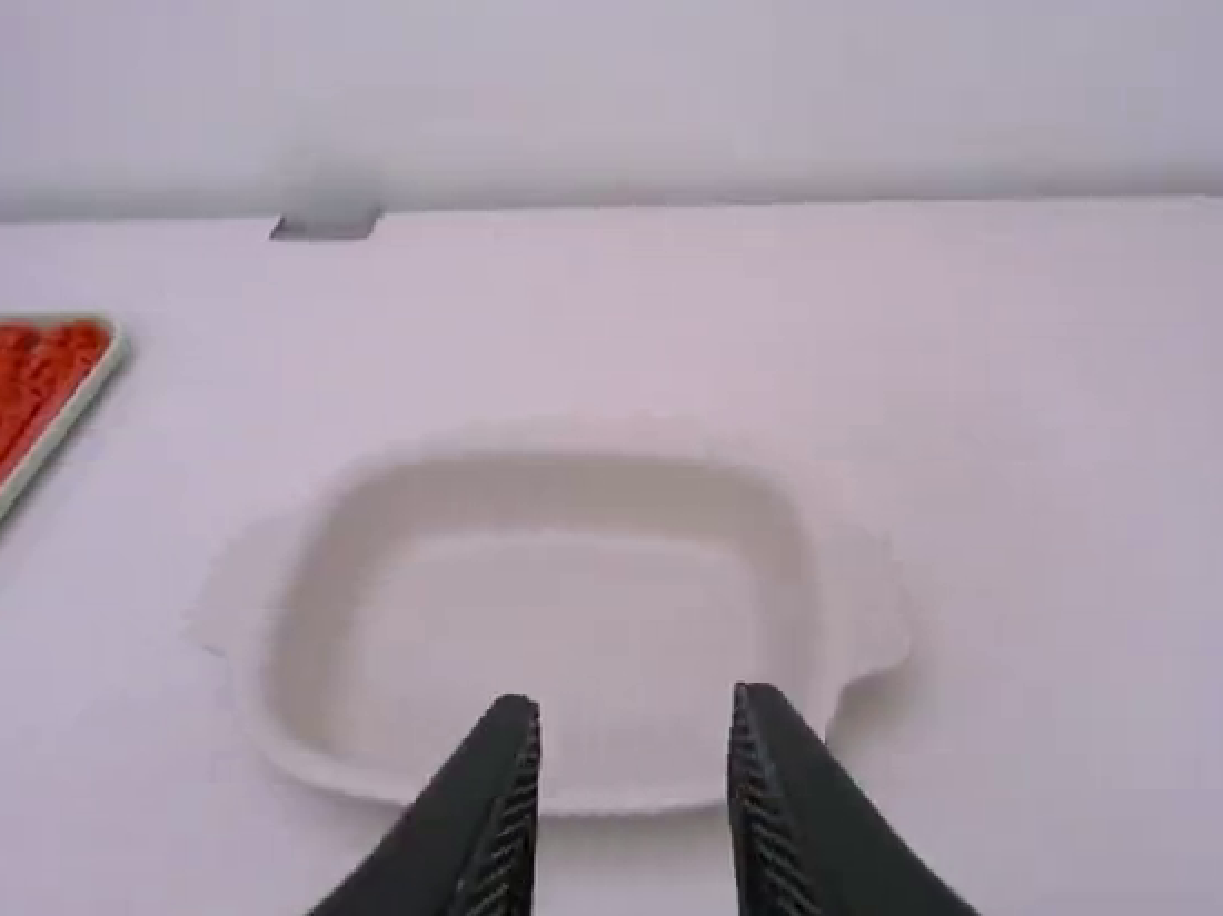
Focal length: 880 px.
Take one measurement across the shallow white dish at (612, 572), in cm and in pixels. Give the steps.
Real span ≈ 23.4 cm
Edge pixels: (199, 616), (901, 616)
Span in the image = 901 - 199 = 702 px
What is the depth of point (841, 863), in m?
0.059
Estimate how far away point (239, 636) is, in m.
0.285
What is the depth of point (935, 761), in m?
0.285
